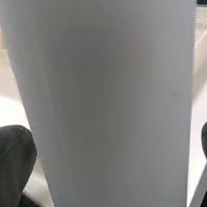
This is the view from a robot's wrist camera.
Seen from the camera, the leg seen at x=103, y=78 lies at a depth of 2 inches.
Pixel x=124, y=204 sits 3 inches from the camera.
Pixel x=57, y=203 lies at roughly 3 inches from the camera.
